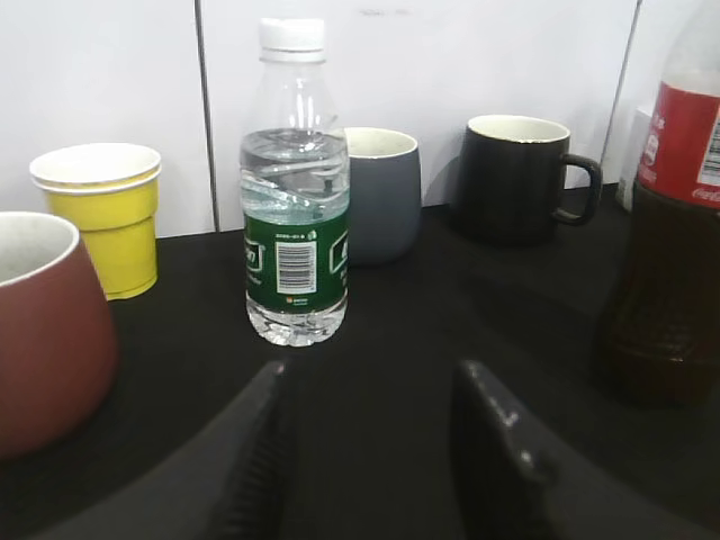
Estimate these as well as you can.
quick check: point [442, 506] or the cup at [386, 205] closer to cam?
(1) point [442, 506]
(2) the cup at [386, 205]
1

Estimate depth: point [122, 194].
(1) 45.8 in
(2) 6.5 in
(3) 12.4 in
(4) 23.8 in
3

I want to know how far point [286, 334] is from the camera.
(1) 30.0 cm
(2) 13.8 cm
1

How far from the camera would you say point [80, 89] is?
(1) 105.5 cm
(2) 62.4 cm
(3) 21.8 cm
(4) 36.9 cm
4

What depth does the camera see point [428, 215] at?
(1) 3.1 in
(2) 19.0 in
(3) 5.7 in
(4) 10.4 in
2

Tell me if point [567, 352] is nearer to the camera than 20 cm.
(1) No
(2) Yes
1

